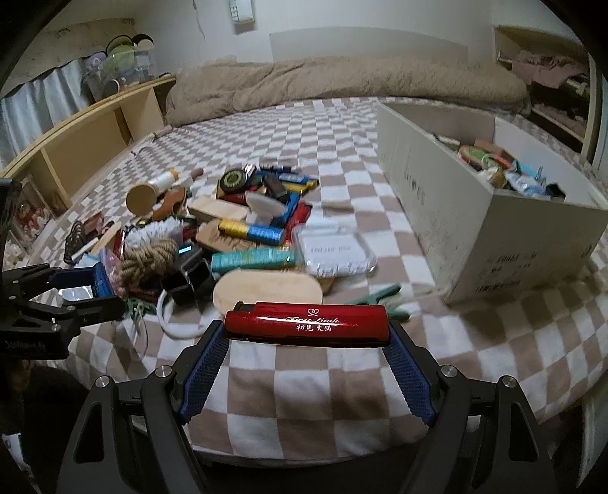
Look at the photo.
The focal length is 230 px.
the spot at (274, 258) distance to camera:
21.8 cm.
depth at the spot at (289, 423):
13.6 cm.
Euclidean the spot at (265, 168)–the spot at (424, 114):
30.3 cm.
the spot at (477, 100) distance from viewpoint:
67.2 cm.
the spot at (424, 114) range from camera:
31.1 cm.
